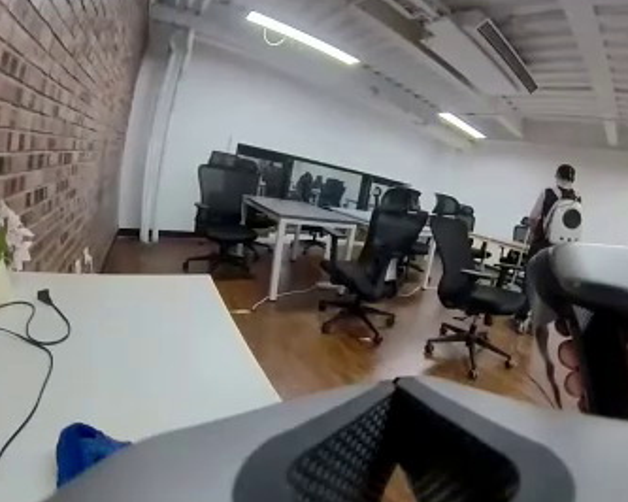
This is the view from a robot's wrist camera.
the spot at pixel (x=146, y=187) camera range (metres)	3.23
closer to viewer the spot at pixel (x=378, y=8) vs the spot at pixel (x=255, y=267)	spot at pixel (x=378, y=8)
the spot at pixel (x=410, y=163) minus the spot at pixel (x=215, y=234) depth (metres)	2.09
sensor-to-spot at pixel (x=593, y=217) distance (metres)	2.80
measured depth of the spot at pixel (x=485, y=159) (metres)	4.18
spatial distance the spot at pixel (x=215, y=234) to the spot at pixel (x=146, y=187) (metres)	1.34
